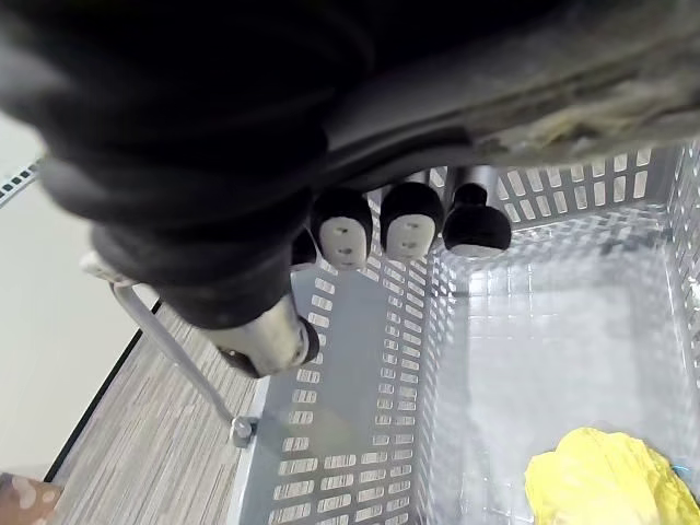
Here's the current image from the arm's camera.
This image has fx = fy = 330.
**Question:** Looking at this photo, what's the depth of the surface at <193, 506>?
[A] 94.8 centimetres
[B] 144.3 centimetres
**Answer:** A

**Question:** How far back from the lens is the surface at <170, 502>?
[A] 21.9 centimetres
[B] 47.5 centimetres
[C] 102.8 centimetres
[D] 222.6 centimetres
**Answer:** C

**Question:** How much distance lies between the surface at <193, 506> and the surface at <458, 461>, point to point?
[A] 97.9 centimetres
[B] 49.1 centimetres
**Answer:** A

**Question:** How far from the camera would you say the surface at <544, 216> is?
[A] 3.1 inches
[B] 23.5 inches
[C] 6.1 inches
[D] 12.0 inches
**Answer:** D

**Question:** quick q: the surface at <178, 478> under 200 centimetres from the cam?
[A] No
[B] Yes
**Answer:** B

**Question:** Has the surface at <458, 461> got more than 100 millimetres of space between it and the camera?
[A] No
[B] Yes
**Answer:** B

